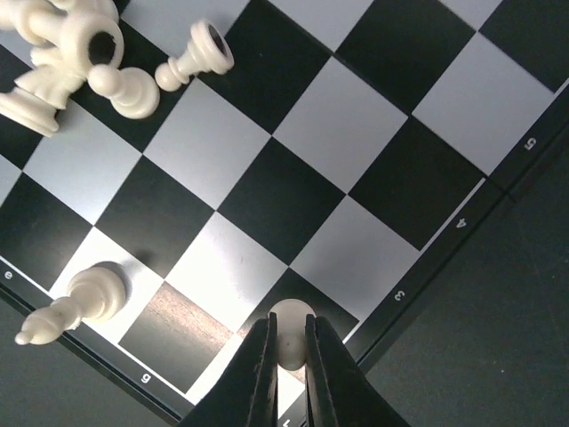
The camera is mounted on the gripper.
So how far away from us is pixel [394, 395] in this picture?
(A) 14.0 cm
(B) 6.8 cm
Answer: A
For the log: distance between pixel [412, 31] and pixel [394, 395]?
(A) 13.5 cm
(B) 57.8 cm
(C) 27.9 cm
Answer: A
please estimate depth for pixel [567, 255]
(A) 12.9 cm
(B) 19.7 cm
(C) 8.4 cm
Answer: A
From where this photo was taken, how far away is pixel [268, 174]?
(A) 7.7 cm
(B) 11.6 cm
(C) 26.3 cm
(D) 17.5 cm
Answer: B
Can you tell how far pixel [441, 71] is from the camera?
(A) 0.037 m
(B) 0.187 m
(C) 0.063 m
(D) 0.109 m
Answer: D
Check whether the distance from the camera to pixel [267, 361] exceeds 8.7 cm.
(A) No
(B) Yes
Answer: A
